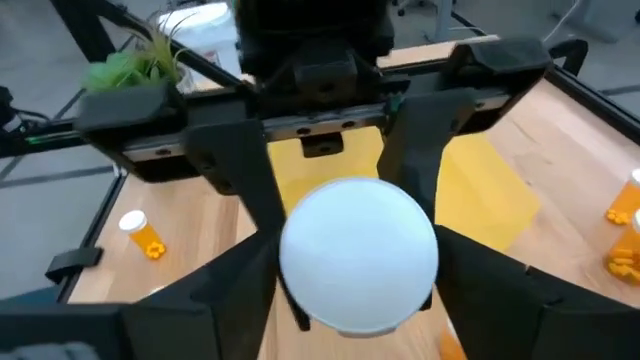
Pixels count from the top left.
(1) Which way do you tap the white cap at (x=358, y=245), left or right in this view, to open the gap between it and the small amber medicine bottle at (x=625, y=205)?
A) right
B) left
Solution: B
(2) If you stuck a marker halfway between the white cap at (x=358, y=245) and the small amber medicine bottle at (x=625, y=205), which side of the marker would the small amber medicine bottle at (x=625, y=205) be on, left or right?
A) right
B) left
Solution: A
(3) If the white cap at (x=358, y=245) and the small amber medicine bottle at (x=625, y=205) were towed in a line straight toward the camera, would the white cap at (x=358, y=245) be in front?
A) no
B) yes
Solution: B
(4) If a point cloud filter discards everything nearer than a cutoff distance, which of the small amber medicine bottle at (x=625, y=205) or the white cap at (x=358, y=245) could survive while the other is cut?
A) the white cap
B) the small amber medicine bottle
Solution: B
